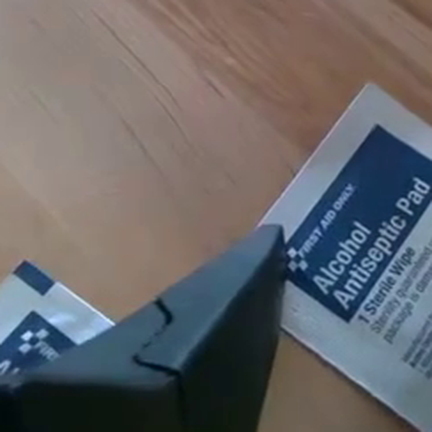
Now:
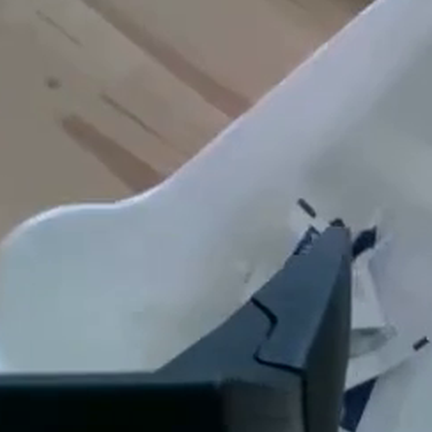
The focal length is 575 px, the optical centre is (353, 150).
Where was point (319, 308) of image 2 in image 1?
on the gripper
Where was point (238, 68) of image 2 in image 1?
out of view
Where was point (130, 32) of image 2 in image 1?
out of view
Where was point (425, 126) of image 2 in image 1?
out of view
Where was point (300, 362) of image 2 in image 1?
on the gripper
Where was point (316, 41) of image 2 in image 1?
out of view
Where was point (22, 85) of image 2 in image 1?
out of view
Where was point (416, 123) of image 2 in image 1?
out of view
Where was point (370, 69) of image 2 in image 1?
out of view
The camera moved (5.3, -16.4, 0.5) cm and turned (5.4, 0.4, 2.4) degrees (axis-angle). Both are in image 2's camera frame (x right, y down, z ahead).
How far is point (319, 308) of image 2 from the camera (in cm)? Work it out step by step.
Same point in image 1: it moves with the camera, so can't triangulate
Depth ≈ 7.1 cm
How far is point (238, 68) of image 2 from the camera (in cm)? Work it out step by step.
Same point in image 1: out of view, so can't triangulate
Depth ≈ 22.8 cm
